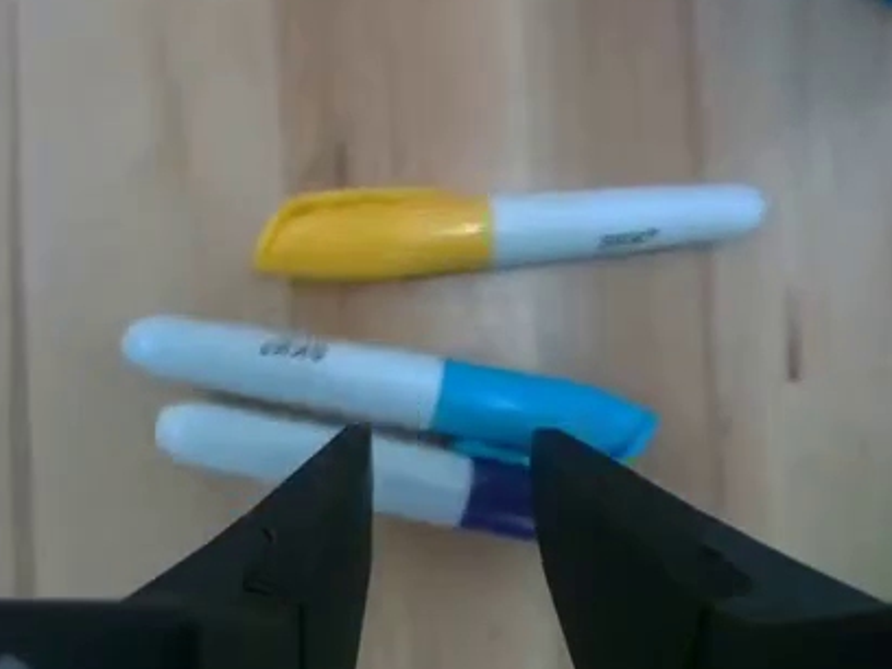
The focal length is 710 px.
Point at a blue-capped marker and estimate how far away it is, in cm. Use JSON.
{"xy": [394, 388], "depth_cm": 11.4}
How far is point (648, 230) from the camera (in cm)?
12.2
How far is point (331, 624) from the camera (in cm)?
7.0
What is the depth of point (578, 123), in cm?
12.9
